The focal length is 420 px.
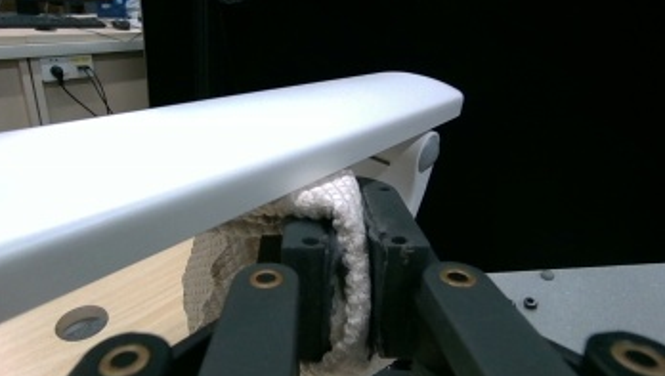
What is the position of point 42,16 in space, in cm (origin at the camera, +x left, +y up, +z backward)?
(113.6, 67.6, -153.7)

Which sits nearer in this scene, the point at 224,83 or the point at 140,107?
the point at 224,83

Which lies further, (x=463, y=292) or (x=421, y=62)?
(x=421, y=62)

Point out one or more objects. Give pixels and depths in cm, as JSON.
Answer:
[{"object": "folded white cloth", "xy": [352, 235], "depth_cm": 8.8}]

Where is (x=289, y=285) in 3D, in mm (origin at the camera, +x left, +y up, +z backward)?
(7, -16, -70)

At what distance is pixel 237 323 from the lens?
0.060 meters

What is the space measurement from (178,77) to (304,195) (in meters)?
1.474

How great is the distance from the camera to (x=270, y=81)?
1.338 m

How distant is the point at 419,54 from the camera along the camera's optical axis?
41.34 inches

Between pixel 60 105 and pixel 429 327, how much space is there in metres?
1.694

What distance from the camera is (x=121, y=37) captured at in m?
1.480

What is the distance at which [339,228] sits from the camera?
89mm

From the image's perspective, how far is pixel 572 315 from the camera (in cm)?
14.4

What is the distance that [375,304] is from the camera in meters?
0.085

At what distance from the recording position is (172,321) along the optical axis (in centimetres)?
42.9

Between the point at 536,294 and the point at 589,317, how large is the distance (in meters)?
0.017

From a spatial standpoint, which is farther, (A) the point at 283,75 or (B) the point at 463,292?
(A) the point at 283,75

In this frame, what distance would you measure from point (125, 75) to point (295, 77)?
28.78 inches
